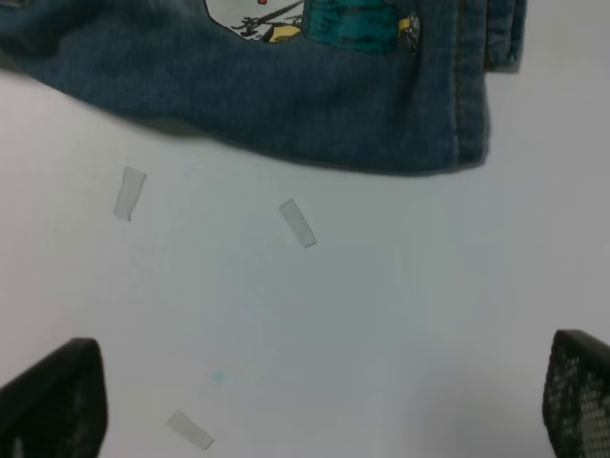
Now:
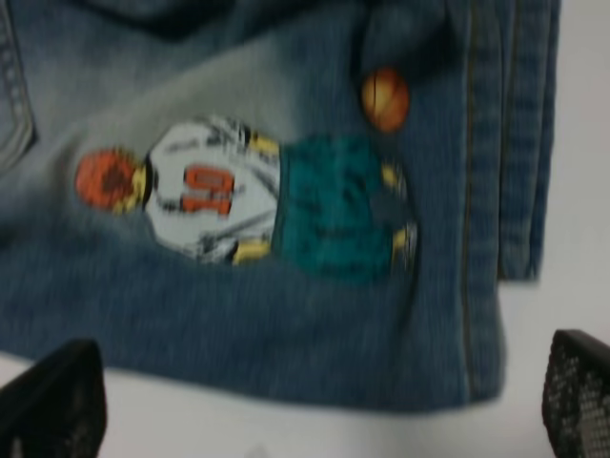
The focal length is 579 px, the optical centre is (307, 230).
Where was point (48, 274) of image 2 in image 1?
[127, 42]
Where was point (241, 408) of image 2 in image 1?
[276, 175]
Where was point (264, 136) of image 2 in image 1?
out of view
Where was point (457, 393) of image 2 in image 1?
[449, 150]
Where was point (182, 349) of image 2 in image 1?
[232, 106]
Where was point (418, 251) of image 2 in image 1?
[420, 40]
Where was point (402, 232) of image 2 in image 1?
[407, 20]
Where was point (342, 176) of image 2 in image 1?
out of view
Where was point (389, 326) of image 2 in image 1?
[394, 92]
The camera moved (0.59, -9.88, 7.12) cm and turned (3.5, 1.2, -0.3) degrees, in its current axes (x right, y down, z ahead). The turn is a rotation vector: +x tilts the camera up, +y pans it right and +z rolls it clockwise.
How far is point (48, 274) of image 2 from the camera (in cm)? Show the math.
Same point in image 1: (127, 42)
Lens distortion: small
Corrected for the turn = (127, 42) rotated by (-3.5, -1.2, 0.3) degrees = (118, 78)
Parallax in y = 78 - 274 = -196 px
Pixels from centre = 78 - 230 = -152 px
Depth = (focal length * move down - pixels from centre * move ahead) / parallax = (579 * (-9.88) - (-152) * 7.12) / (-196) = (-5720.52 - (-1082.24)) / (-196) = -4638.28 / (-196) = 23.7 cm
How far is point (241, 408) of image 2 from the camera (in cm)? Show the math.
Same point in image 1: (276, 175)
Lens distortion: small
Corrected for the turn = (276, 175) rotated by (-3.5, -1.2, 0.3) degrees = (264, 210)
Parallax in y = 210 - 408 = -198 px
Pixels from centre = 210 - 230 = -20 px
Depth = (focal length * move down - pixels from centre * move ahead) / parallax = (579 * (-9.88) - (-20) * 7.12) / (-198) = (-5720.52 - (-142.4)) / (-198) = -5578.12 / (-198) = 28.2 cm
